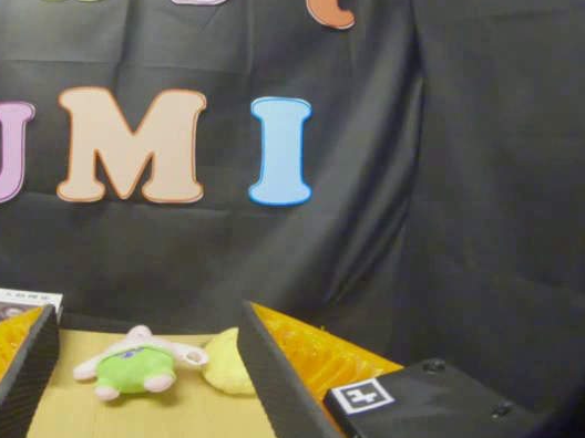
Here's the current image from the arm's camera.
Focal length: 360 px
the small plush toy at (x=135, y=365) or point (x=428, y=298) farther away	point (x=428, y=298)
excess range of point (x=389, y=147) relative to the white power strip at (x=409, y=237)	not in frame
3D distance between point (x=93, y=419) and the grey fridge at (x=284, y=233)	grey fridge not found
